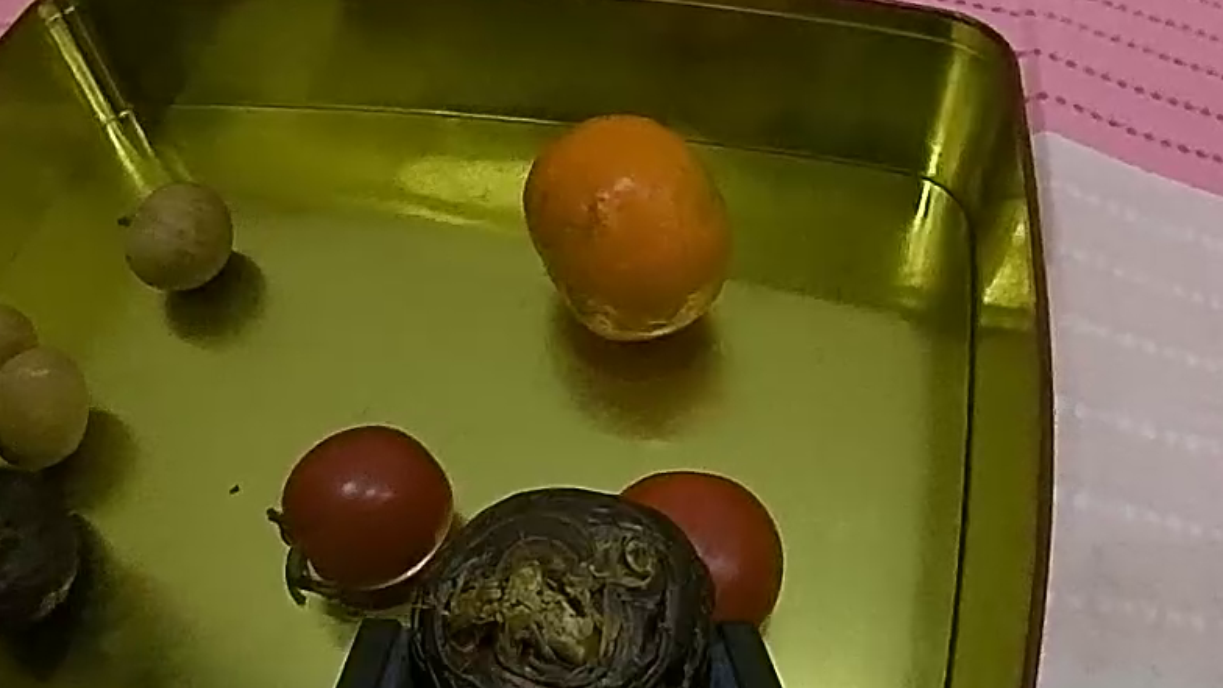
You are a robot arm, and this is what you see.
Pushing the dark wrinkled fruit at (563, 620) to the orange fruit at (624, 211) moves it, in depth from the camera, farther
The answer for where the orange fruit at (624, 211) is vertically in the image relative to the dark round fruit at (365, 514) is up.
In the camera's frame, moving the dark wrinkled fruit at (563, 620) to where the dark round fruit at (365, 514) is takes 1.3 inches left, 0.3 inches up and 1.8 inches forward.
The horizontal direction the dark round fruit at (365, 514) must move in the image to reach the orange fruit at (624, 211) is right.
